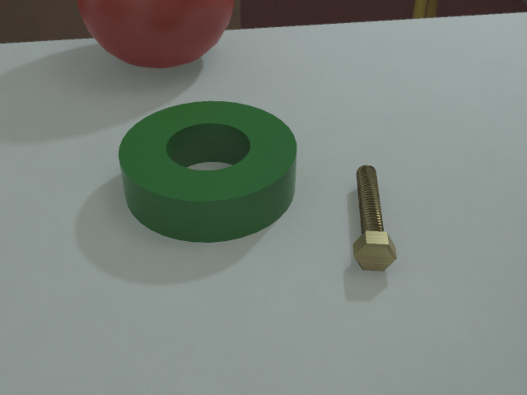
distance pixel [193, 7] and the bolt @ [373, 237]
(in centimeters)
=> Roughly 14.5 centimetres in a straight line.
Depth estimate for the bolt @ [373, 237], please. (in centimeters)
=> The bolt @ [373, 237] sits about 20.7 centimetres away.
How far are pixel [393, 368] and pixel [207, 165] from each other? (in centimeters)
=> My estimate is 11.7 centimetres.
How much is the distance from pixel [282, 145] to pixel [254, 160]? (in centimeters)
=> Close to 1.5 centimetres.
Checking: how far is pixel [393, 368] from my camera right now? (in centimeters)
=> Pixel [393, 368] sits about 18.2 centimetres away.
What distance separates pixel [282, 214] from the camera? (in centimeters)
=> Roughly 23.5 centimetres from the viewpoint.
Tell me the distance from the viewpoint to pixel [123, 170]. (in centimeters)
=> Close to 22.6 centimetres.
